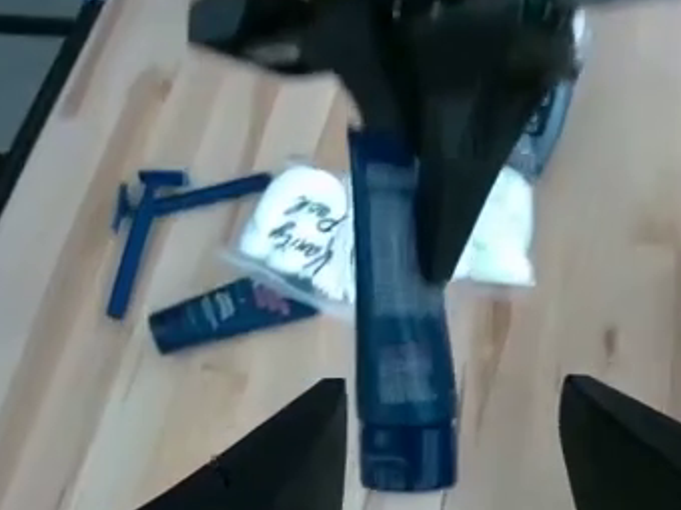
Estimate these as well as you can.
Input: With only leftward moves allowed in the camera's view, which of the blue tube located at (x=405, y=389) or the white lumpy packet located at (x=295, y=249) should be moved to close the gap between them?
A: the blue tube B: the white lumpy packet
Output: A: the blue tube
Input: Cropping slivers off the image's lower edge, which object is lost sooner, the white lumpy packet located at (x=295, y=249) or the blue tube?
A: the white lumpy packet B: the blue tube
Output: B: the blue tube
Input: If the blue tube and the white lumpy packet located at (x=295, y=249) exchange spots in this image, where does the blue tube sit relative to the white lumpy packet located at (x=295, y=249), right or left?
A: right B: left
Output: B: left
